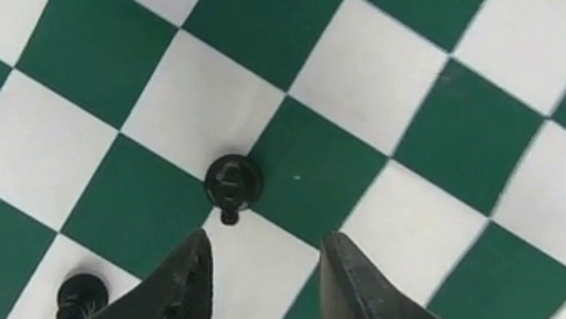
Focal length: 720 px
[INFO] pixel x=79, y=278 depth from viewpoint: 221 mm.
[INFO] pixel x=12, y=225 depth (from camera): 221 mm.
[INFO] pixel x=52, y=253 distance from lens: 223 mm.
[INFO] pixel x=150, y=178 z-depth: 222 mm.
